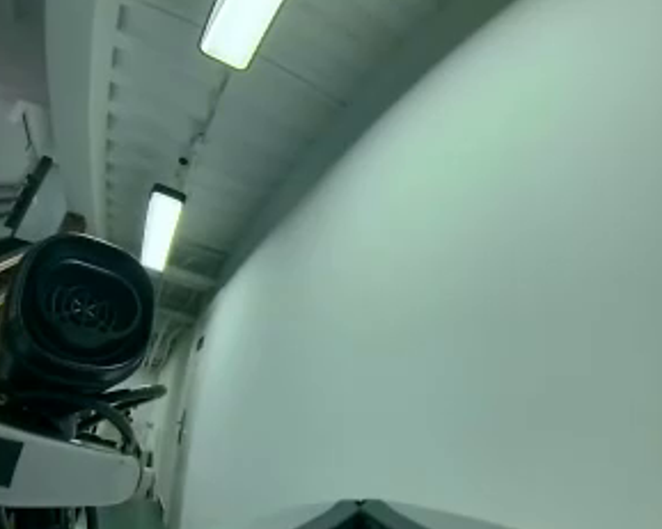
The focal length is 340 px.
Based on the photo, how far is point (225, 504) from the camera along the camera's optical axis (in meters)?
1.255

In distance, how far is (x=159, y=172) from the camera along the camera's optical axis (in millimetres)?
2304

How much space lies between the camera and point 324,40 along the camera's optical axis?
141.5 cm

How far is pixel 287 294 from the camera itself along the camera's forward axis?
1397mm

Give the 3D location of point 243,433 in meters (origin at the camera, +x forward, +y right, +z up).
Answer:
(1.319, -0.374, -0.694)

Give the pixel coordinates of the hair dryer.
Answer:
(85, 312)

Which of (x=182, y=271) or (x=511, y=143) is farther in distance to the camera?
(x=182, y=271)

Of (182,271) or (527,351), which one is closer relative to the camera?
(527,351)

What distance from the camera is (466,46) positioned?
2.995 ft

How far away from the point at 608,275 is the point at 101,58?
6.698 ft

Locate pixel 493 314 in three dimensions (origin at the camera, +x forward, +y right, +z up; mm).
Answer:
(523, 264, -77)

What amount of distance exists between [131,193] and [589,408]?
9.665 ft

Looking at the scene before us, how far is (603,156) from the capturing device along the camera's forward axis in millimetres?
442

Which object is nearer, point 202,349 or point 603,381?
point 603,381

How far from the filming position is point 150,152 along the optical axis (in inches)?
83.66

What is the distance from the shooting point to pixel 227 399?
167.9 cm

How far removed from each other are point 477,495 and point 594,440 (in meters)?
0.193

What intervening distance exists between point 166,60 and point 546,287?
1882mm
